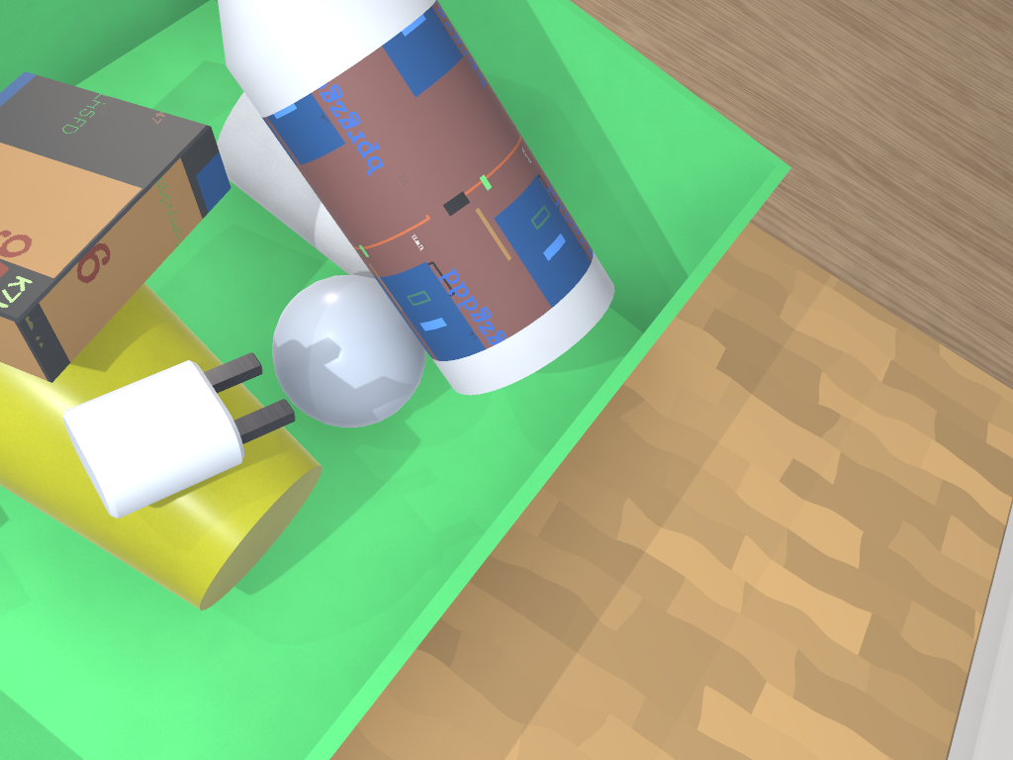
Question: What's the as-the-crow-flies distance from the plug located at column 166, row 432 to the ball located at column 346, row 352 in m?
Answer: approximately 0.100 m

Question: Determine whether the surface at column 302, row 557 or the box located at column 89, row 211 is closer to the camera.
Answer: the box located at column 89, row 211

Question: Which one is closer to the lens, the ball located at column 346, row 352 or the surface at column 149, row 263, in this image?
Answer: the surface at column 149, row 263

Question: Estimate depth: the plug located at column 166, row 432. In m, please.
Answer: approximately 0.345 m

